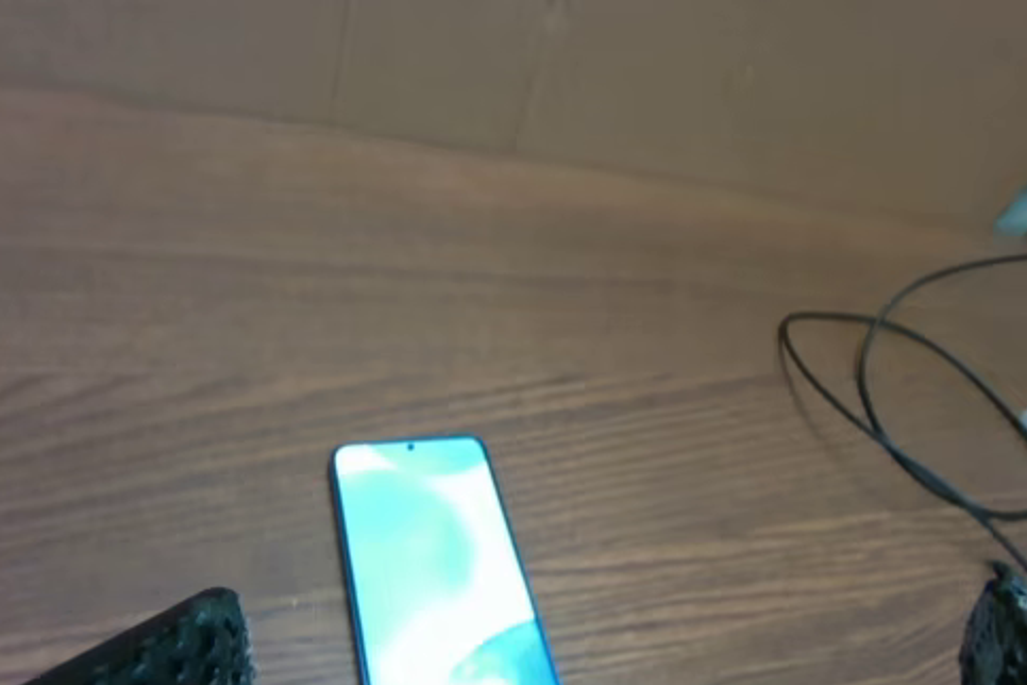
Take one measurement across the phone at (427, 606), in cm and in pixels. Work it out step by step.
Real span ≈ 7.3 cm
Edges: (354, 617), (529, 591)
Span in pixels = sqrt((529 - 354)^2 + (617 - 591)^2) = 177 px
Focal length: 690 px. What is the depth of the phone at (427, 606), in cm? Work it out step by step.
Depth = focal length * real span / span in pixels = 690 * 7.3 / 177 = 28.5 cm
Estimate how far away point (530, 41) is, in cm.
52.3
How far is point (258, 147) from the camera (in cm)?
47.5
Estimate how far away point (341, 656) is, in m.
0.268
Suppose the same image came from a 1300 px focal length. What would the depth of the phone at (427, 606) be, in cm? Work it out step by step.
Depth = focal length * real span / span in pixels = 1300 * 7.3 / 177 = 53.6 cm
